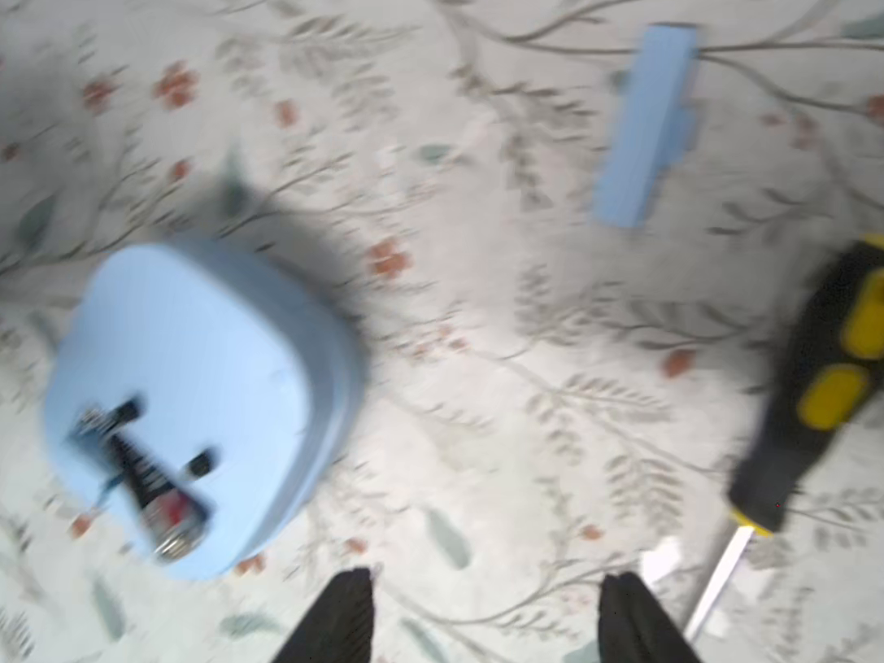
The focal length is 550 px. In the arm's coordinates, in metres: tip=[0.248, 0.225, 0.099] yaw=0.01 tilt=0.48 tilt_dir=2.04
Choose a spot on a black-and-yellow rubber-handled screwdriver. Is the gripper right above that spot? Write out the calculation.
Black-and-yellow rubber-handled screwdriver: at (852, 327)
Spot straight below the gripper: (556, 434)
Error right in the picture ≈ 0.081 m
Error up in the picture ≈ 0.040 m
Picture right, in the arm's axes = (cos(yaw), sin(yaw)) = (cos(0.01), sin(0.01)) = (1.000, 0.010)
Picture up, in the arm's axes = (-sin(yaw), cos(yaw)) = (-0.010, 1.000)
Move = error right × picture right + error up × picture up = 0.081 × (1.000, 0.010) + 0.040 × (-0.010, 1.000) = (0.081, 0.041) m
Goal = tip + move = (0.248, 0.225) + (0.081, 0.041) = (0.329, 0.266) m
Distance to move = √(0.081² + 0.041²) = 0.091 m
Lined up (within 0.02 m)? 0.091 ≥ 0.02, so no
